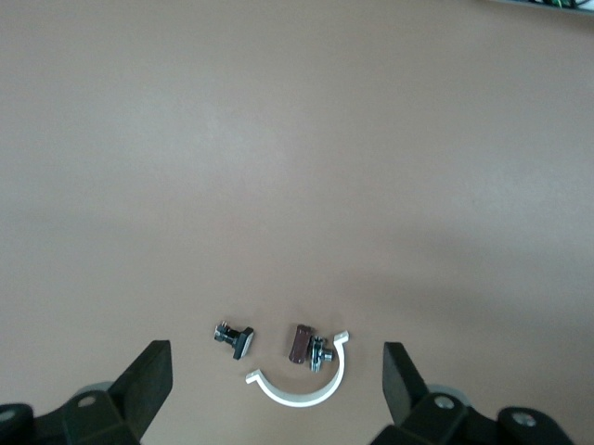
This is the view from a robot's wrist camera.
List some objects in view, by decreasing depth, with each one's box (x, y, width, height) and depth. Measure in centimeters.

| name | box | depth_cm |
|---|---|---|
| white curved plastic part | [246, 331, 103, 77] | 63.5 |
| black metal connector | [214, 322, 40, 38] | 61.8 |

